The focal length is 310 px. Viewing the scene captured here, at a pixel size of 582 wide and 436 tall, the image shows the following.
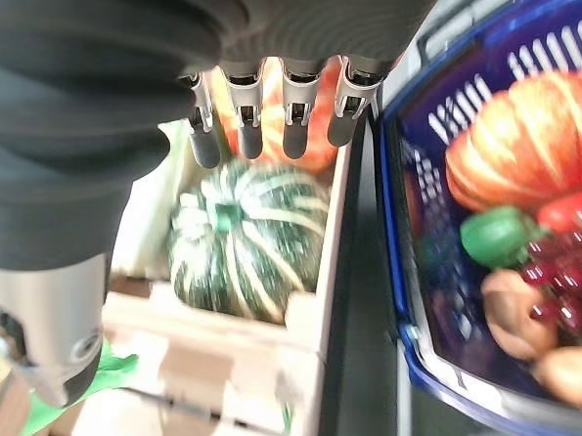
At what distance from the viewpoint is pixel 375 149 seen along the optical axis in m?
0.461

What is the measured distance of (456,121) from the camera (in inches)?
19.74

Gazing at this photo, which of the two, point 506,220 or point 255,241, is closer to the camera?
point 255,241

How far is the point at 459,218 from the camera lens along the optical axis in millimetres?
480

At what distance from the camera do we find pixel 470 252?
453mm

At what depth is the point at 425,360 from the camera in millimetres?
294

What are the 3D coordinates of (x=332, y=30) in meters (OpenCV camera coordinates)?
(0.009, -0.043, 0.074)

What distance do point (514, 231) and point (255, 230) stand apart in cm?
33.2

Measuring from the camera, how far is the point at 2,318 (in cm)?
6.2

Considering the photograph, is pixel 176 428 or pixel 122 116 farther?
pixel 176 428

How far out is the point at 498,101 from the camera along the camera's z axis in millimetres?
405

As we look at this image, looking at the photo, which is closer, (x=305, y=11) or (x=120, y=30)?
(x=120, y=30)

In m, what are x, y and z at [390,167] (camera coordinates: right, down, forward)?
(0.135, -0.069, 0.436)

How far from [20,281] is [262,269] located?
26.7 cm

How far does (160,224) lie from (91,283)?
1.096 ft

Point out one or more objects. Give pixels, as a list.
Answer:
- squash [241,237]

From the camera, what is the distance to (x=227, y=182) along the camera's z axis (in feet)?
1.234
